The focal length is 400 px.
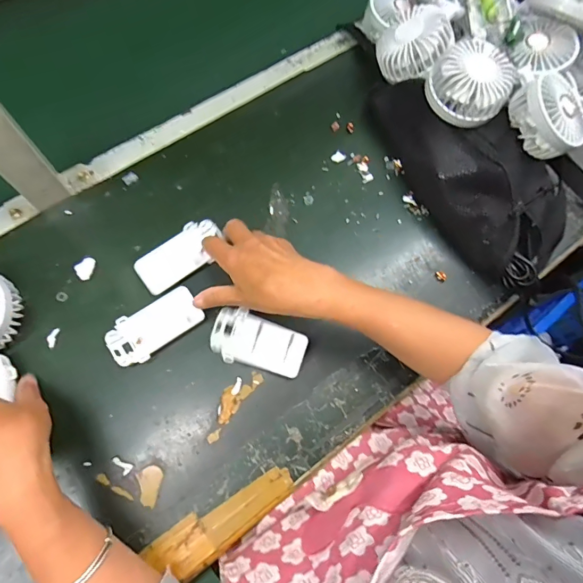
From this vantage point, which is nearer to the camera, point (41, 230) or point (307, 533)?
point (307, 533)

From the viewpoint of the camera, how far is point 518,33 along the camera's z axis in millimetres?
446

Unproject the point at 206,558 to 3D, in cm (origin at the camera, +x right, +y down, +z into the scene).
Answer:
(-7.6, 23.9, 35.9)

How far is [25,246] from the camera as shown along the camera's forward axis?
17.25 inches

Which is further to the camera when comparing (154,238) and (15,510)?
(154,238)

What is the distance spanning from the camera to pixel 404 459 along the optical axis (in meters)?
0.32

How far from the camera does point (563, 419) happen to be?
259 mm

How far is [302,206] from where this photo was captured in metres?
0.48

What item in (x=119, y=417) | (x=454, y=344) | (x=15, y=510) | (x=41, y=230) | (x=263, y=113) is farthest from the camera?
(x=263, y=113)

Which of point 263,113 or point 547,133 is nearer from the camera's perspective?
point 547,133

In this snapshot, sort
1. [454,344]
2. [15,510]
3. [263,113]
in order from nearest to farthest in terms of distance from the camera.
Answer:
[15,510] → [454,344] → [263,113]

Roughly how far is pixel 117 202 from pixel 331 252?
0.828 ft

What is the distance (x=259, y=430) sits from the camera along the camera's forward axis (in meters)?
0.40

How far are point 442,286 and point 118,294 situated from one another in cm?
35.9

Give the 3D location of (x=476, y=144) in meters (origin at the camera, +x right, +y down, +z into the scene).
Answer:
(0.207, -0.165, 0.449)

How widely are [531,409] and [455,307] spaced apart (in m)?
0.18

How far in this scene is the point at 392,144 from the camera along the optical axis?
495 millimetres

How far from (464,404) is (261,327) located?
0.20m

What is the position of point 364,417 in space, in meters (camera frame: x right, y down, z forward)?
(0.074, 0.129, 0.408)

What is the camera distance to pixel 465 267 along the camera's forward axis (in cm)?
46.6

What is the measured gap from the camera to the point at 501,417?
0.31 meters

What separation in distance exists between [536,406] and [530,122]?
1.034 feet

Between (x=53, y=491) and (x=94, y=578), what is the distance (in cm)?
7.3
